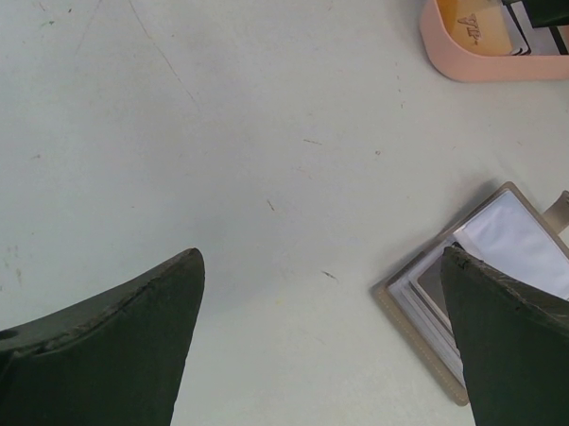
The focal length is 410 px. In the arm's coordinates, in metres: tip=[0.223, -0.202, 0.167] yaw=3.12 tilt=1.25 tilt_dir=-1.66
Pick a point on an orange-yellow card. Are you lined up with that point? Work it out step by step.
Orange-yellow card: pixel (474, 25)
Going straight down, the gripper lands at: (280, 310)
Gap right in the picture ≈ 0.171 m
Gap up in the picture ≈ 0.267 m
Picture right, in the arm's axes = (cos(yaw), sin(yaw)) = (cos(3.12), sin(3.12)) = (-1.000, 0.022)
Picture up, in the arm's axes = (-sin(yaw), cos(yaw)) = (-0.022, -1.000)
Move = gap right × picture right + gap up × picture up = 0.171 × (-1.000, 0.022) + 0.267 × (-0.022, -1.000) = (-0.177, -0.263) m
Target = tip + move = (0.223, -0.202) + (-0.177, -0.263) = (0.046, -0.465) m
Length of the move = √((-0.177)² + (-0.263)²) = 0.317 m
Lined up (within 0.02 m)? 0.317 ≥ 0.02, so no
